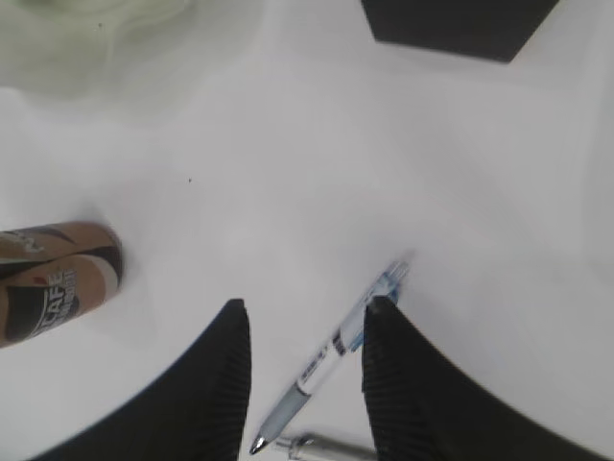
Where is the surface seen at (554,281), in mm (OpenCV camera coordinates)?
(123, 35, 239)

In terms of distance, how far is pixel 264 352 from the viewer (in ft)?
0.92

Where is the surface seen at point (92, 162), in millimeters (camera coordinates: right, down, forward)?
(-136, -31, 297)

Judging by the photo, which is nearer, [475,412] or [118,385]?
[475,412]

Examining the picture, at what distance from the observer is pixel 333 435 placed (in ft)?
0.91

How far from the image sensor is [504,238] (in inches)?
9.55

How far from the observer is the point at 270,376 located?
28.2 cm

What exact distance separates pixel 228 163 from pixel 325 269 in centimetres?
8.3

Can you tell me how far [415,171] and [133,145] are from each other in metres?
0.17

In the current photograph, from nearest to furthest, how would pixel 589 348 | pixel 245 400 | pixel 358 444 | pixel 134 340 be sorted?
pixel 245 400, pixel 589 348, pixel 358 444, pixel 134 340

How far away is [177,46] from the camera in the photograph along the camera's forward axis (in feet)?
0.91

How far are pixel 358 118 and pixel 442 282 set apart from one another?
99 millimetres

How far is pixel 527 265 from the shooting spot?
0.791 ft

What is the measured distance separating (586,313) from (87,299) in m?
0.26

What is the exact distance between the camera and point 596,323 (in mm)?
236

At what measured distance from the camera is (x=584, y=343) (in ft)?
0.78

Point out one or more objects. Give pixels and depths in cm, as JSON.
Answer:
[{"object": "blue pen", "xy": [336, 350], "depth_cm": 26.0}]

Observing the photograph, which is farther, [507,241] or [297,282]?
[297,282]
